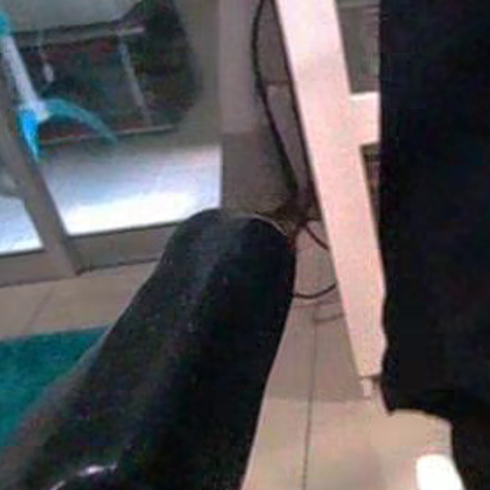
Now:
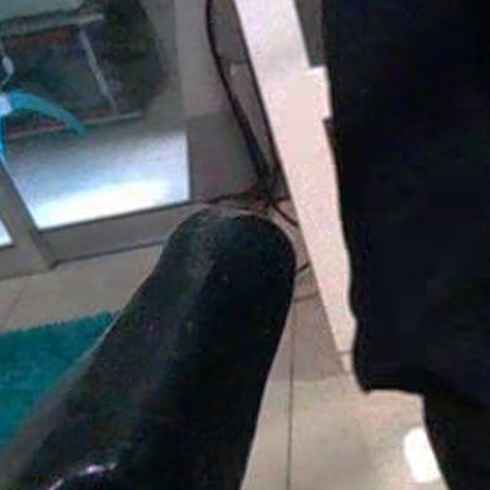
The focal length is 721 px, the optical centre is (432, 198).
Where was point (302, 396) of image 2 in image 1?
[321, 418]
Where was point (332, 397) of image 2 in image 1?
[351, 421]
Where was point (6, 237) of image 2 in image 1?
[36, 242]
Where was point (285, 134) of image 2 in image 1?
[321, 155]
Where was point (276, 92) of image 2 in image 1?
[316, 114]
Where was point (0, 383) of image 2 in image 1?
[23, 386]
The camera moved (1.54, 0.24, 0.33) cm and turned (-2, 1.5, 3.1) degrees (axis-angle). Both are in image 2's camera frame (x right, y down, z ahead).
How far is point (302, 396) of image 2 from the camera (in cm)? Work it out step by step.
Match in image 1: (321, 418)
Lens distortion: small
With the camera's turn undone = (321, 418) rotated by (2, -1.5, -3.1) degrees = (314, 398)
Disparity in x = 314 - 302 = 12 px
Pixels from centre = 314 - 432 = -118 px
Depth = (focal length * move right - pixels from centre * move ahead) / disparity = (721 * 1.54 - (-118) * 0.33) / 12 = (1110.34 - (-38.94)) / 12 = 1149.28 / 12 = 95.8 cm
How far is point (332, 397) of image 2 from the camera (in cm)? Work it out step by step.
Match in image 1: (351, 421)
Lens distortion: small
With the camera's turn undone = (351, 421) rotated by (2, -1.5, -3.1) degrees = (344, 399)
Disparity in x = 344 - 332 = 12 px
Pixels from centre = 344 - 432 = -88 px
Depth = (focal length * move right - pixels from centre * move ahead) / disparity = (721 * 1.54 - (-88) * 0.33) / 12 = (1110.34 - (-29.04)) / 12 = 1139.38 / 12 = 94.9 cm
